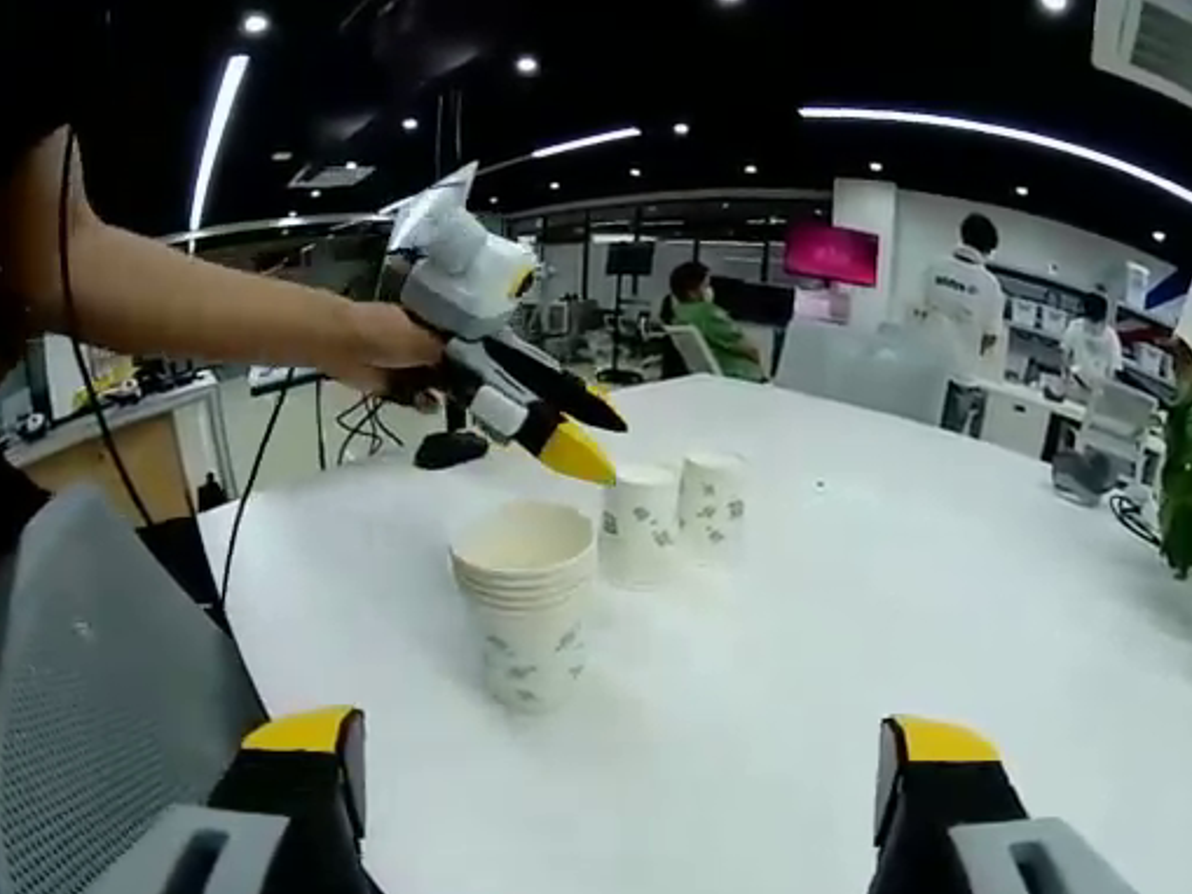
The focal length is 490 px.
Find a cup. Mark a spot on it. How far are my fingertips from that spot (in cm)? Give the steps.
Where the fingertips would meet: pixel (658, 684), depth ≈ 12.8 cm
Cup: pixel (713, 490), depth ≈ 39.8 cm
Ahead = object depth − fingertip depth = 39.8 − 12.8 = 27.0 cm
Right of the fingertips ≈ 6.6 cm
Down from the fingertips ≈ -5.0 cm
Straight-line distance = √(ahead² + right² + down²) = √(27.0² + 6.6² + (-5.0)²) = 28.2 cm
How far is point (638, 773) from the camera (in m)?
0.220
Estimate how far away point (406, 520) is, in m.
0.468
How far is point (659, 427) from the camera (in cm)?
81.1
